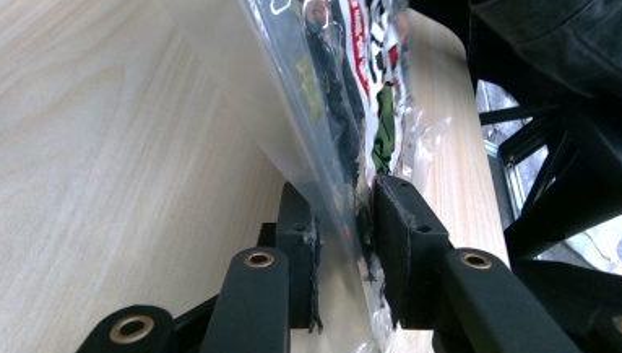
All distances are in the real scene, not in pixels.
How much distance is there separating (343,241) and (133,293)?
0.081 meters

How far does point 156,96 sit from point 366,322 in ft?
0.465

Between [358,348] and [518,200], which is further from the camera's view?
[518,200]

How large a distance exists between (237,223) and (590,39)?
0.272m

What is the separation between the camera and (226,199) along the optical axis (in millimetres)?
158

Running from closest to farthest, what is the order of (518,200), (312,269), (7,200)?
(312,269) < (7,200) < (518,200)

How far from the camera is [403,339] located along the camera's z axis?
152 millimetres

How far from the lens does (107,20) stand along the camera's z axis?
0.187 metres

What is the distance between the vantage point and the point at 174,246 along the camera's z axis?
0.139 meters

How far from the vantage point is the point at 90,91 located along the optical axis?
6.33 inches

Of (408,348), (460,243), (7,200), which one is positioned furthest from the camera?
(460,243)

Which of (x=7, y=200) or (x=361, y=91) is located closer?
(x=361, y=91)

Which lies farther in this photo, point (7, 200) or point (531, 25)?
point (531, 25)

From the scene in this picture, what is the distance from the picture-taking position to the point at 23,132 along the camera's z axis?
14.0 cm

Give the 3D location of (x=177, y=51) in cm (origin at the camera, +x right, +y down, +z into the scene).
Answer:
(-7.3, -6.8, 19.4)

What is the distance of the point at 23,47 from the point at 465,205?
0.243m

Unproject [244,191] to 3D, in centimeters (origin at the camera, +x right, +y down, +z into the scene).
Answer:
(-3.1, 0.7, 16.4)

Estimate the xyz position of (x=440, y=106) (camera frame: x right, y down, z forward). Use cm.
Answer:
(9.8, -5.2, 26.4)

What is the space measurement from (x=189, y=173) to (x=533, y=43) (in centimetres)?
25.9

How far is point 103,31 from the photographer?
0.182m

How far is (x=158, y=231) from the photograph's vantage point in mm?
140

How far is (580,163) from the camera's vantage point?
1.054ft

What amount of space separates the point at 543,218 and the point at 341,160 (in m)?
0.375
